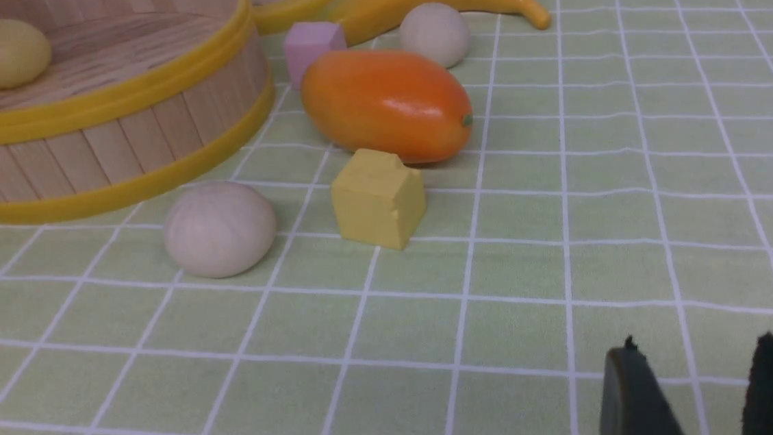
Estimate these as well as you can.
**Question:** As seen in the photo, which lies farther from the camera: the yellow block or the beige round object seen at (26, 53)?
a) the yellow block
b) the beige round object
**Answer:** b

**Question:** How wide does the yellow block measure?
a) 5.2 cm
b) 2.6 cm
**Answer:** a

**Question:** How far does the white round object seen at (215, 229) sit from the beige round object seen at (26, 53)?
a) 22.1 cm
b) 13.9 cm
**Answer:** a

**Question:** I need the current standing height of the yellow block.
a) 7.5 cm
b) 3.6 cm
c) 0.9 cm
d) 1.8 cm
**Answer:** b

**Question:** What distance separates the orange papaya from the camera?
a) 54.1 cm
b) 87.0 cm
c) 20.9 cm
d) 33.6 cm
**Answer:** d

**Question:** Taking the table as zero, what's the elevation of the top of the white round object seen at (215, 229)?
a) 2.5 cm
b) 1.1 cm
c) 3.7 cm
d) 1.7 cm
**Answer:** c

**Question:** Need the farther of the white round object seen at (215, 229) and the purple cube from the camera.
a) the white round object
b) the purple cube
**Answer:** b

